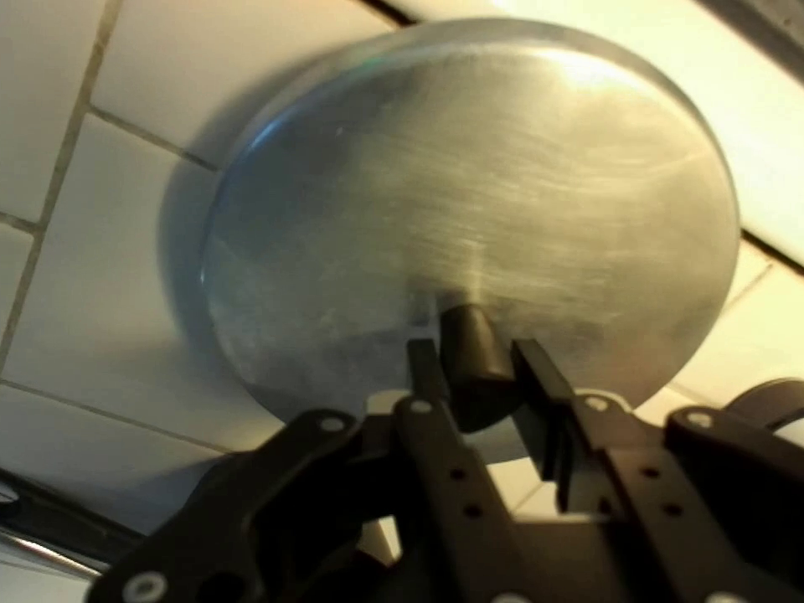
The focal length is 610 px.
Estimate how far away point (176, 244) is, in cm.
19.6
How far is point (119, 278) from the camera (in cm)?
20.2
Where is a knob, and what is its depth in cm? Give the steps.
Pixel: (473, 342)
Opposite edges: (462, 305), (492, 424)
Span in the image = √((492 − 462)² + (424 − 305)²) = 123 px
Physical span ≈ 3.4 cm
Depth = focal length × physical span ÷ span in the image = 610 × 3.4 ÷ 123 = 16.9 cm
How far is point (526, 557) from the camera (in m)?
0.078
